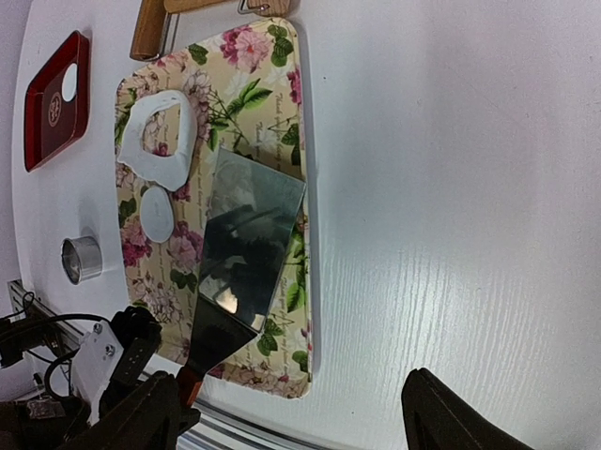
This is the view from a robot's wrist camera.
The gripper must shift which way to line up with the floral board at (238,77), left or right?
For alignment with the floral board at (238,77), the direction of travel is left.
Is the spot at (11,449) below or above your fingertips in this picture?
In the picture, the spot at (11,449) is below the fingertips.
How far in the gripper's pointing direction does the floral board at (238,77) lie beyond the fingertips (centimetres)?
The forward distance from the fingertips along the tool axis to the floral board at (238,77) is 19.9 centimetres.
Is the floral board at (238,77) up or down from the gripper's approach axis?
In gripper coordinates, pointing straight at the floral board at (238,77) requires the gripper to move up.
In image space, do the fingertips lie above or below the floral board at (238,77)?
In the photo, the fingertips are below the floral board at (238,77).
